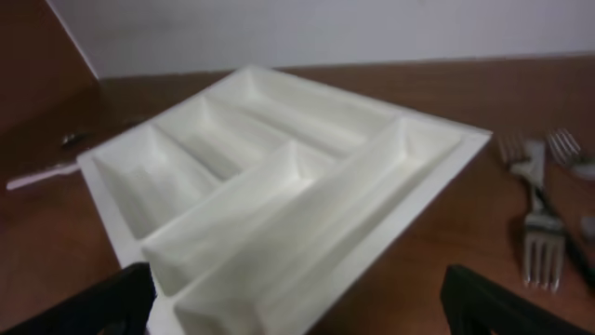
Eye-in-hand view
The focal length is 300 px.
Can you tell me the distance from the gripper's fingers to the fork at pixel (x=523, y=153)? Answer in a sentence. The Euclidean distance from the gripper fingertips to the fork at pixel (x=523, y=153) is 0.350 m.
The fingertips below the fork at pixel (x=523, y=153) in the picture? Yes.
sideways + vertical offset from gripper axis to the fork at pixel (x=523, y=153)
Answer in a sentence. The alignment correction needed for the fork at pixel (x=523, y=153) in the gripper's frame is 0.252 m to the right and 0.053 m down.
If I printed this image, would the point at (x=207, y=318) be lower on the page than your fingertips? Yes.
